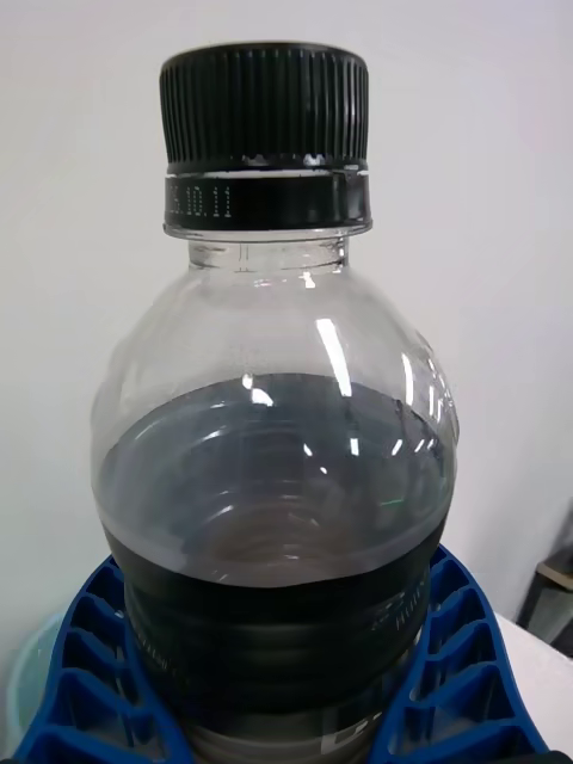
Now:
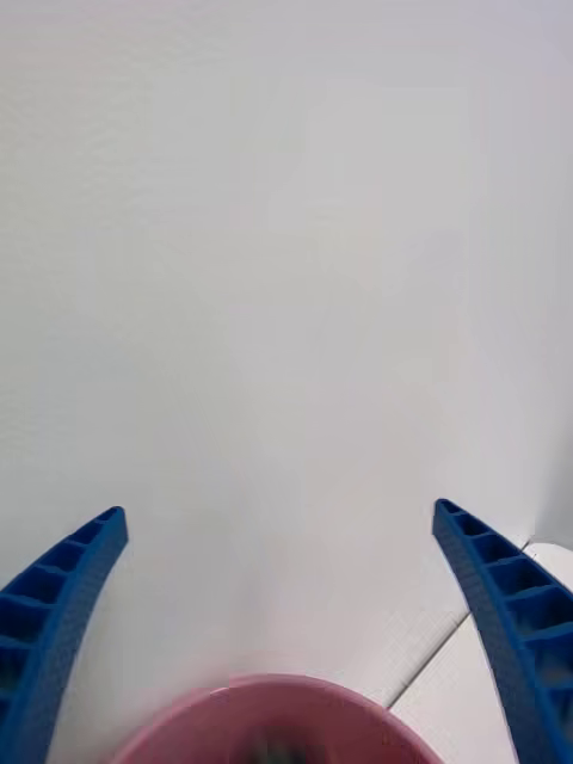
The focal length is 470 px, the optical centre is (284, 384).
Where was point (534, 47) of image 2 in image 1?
[478, 284]
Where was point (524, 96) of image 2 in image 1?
[471, 303]
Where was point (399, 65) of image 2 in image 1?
[421, 288]
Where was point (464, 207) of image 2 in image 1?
[437, 347]
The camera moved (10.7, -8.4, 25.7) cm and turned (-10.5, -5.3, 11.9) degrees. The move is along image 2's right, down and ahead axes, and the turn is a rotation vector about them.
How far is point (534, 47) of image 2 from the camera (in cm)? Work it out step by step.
In image 1: (478, 284)
Lens distortion: small
Corrected for the turn = (478, 284) rotated by (10.5, 5.3, -11.9) degrees = (509, 135)
Parallax in y = 135 - 47 = 88 px
Pixels from centre = 135 - 384 = -249 px
Depth = (focal length × move down - pixels from centre × move ahead) / parallax = (470 × (-8.4) - (-249) × 25.7) / 88 = (-3948 - (-6399.3)) / 88 = 2451.3 / 88 = 27.9 cm
